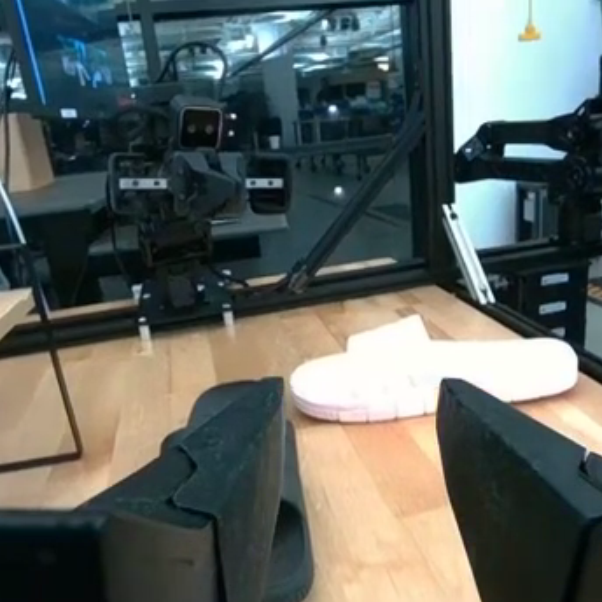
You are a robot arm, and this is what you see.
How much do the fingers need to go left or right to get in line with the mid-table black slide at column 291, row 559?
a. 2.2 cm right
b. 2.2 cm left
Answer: b.
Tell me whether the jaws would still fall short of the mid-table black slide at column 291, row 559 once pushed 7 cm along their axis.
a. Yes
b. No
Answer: a.
